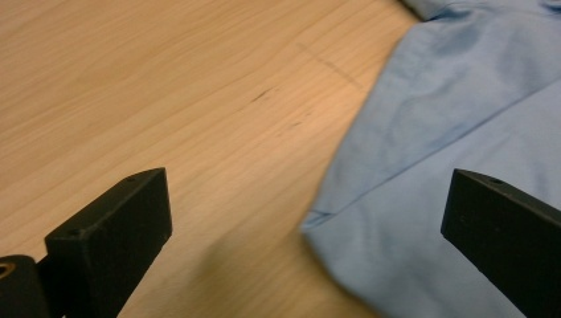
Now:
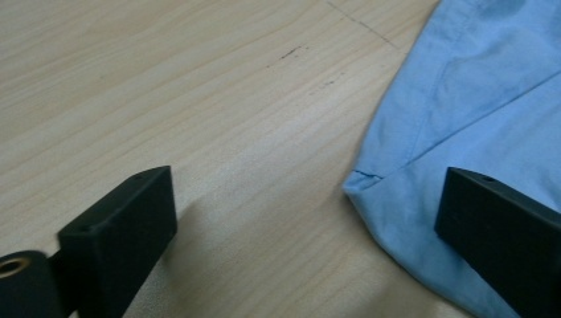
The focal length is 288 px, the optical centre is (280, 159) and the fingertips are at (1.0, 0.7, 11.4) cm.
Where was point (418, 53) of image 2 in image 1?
[378, 92]
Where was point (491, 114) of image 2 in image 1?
[440, 151]
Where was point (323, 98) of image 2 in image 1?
[289, 140]
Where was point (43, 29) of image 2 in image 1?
[36, 80]
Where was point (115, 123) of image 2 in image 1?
[101, 169]
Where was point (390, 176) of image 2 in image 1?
[343, 212]
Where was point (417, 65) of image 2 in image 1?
[375, 105]
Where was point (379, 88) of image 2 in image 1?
[340, 128]
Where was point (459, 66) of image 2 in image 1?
[413, 107]
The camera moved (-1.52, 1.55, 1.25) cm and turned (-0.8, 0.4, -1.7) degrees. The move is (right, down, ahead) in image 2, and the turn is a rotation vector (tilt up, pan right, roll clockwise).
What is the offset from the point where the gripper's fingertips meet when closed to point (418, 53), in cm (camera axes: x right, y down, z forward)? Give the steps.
In image 1: (378, 92)
Lens distortion: small
Corrected for the turn = (378, 92) rotated by (0.8, -0.4, 1.7) degrees = (378, 91)
Parallax in x = 378 − 418 = -40 px
Pixels from centre = 378 − 280 = 98 px
Depth = (focal length × move right − pixels from centre × move ahead) ÷ parallax = (288 × (-1.52) − 98 × 1.25) ÷ (-40) = (-437.76 − 122.5) ÷ (-40) = -560.26 ÷ (-40) = 14.0 cm
Right of the camera = (x − centre x) × depth ÷ focal length = (418 − 280) × 14.0 ÷ 288 = 6.7 cm
Down from the camera = (y − centre y) × depth ÷ focal length = (53 − 159) × 14.0 ÷ 288 = -5.2 cm
From the fingertips = (right, down, depth) − fingertips = (6.7, -5.2, 14.0) − (1.0, 0.7, 11.4) = (5.7, -5.9, 2.6) cm
Between the fingers? no
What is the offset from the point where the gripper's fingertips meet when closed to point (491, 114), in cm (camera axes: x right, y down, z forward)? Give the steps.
In image 1: (440, 151)
Lens distortion: small
Corrected for the turn = (440, 151) rotated by (0.8, -0.4, 1.7) degrees = (438, 152)
Parallax in x = 438 − 491 = -53 px
Pixels from centre = 438 − 280 = 158 px
Depth = (focal length × move right − pixels from centre × move ahead) ÷ parallax = (288 × (-1.52) − 158 × 1.25) ÷ (-53) = (-437.76 − 197.5) ÷ (-53) = -635.26 ÷ (-53) = 12.0 cm
Right of the camera = (x − centre x) × depth ÷ focal length = (491 − 280) × 12.0 ÷ 288 = 8.8 cm
Down from the camera = (y − centre y) × depth ÷ focal length = (114 − 159) × 12.0 ÷ 288 = -1.9 cm
From the fingertips = (right, down, depth) − fingertips = (8.8, -1.9, 12.0) − (1.0, 0.7, 11.4) = (7.8, -2.6, 0.6) cm
Between the fingers? no
